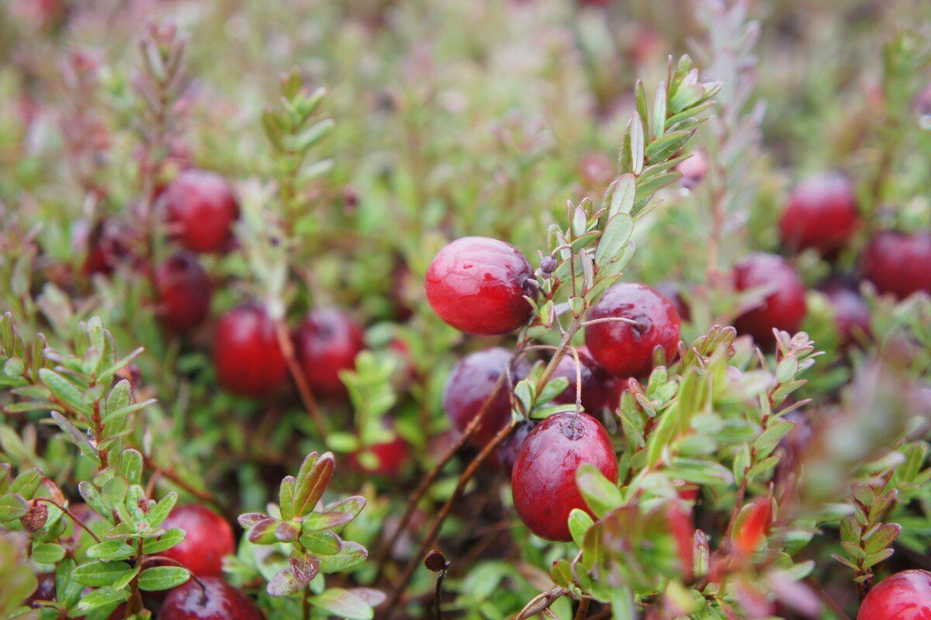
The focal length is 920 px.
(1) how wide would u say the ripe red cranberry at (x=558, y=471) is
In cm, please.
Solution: Side to side, the width of the ripe red cranberry at (x=558, y=471) is about 1.4 cm.
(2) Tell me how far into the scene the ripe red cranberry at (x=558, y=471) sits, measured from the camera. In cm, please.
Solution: Seen from the camera, the ripe red cranberry at (x=558, y=471) lies at a depth of 12.3 cm.
